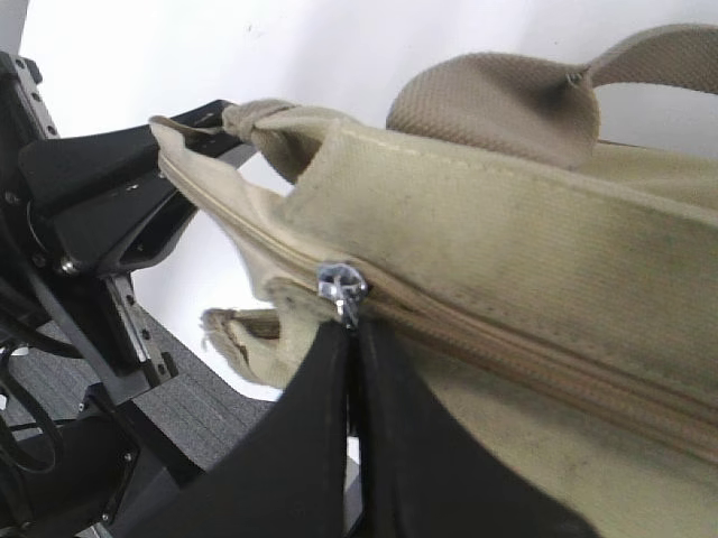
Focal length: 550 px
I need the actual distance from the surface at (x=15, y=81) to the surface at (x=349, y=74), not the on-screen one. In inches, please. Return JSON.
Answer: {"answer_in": 8.2}
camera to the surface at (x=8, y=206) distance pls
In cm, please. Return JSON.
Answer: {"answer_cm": 19.8}
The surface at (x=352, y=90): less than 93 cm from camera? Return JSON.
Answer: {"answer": true}
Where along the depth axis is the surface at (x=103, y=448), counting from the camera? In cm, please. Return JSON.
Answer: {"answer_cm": 42.7}
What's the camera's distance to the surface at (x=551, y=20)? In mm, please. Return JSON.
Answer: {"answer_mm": 308}
